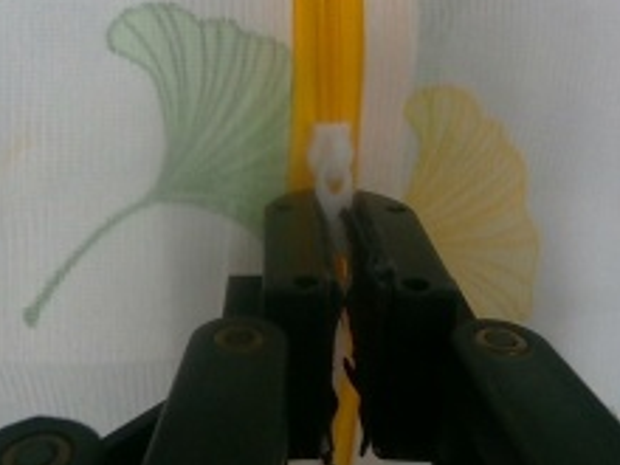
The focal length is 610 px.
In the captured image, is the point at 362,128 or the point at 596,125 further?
the point at 596,125

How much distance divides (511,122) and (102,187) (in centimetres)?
8.9

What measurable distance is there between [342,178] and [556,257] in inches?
2.47

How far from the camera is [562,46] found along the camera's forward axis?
0.136 meters

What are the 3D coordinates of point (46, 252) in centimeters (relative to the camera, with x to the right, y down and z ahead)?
(-5.3, 0.4, 11.9)

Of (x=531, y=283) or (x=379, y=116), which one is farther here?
(x=531, y=283)

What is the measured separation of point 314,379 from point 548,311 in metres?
0.086

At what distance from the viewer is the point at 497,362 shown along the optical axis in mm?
69

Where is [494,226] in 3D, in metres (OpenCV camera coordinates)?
(0.041, -0.001, 0.140)

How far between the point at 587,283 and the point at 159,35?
110mm

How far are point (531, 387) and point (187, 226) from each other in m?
0.065

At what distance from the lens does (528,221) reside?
141mm

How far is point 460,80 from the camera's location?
0.133m

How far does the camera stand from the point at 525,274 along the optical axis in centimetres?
14.3

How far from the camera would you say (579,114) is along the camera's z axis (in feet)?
0.457

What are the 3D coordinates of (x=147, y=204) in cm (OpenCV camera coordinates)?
(-3.3, -0.6, 12.3)

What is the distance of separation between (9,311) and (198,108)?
0.182 ft

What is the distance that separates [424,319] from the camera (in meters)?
0.077

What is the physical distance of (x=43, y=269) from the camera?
120mm

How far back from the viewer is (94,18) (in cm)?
11.6

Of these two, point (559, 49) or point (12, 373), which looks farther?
point (559, 49)
